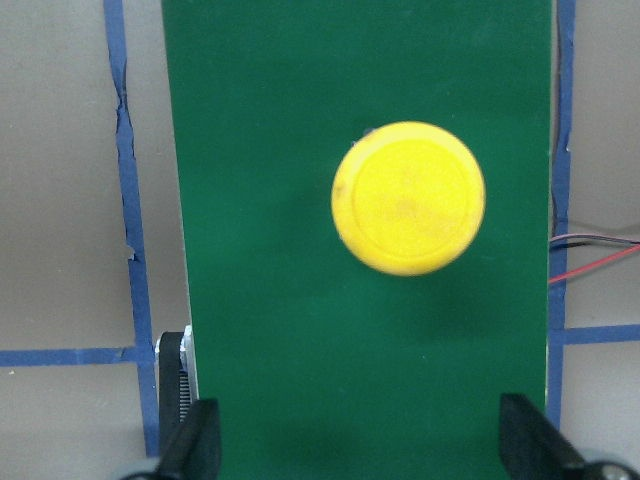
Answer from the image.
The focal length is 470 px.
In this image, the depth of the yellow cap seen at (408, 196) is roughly 15.2cm.
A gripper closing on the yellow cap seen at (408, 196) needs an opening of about 5.2cm.
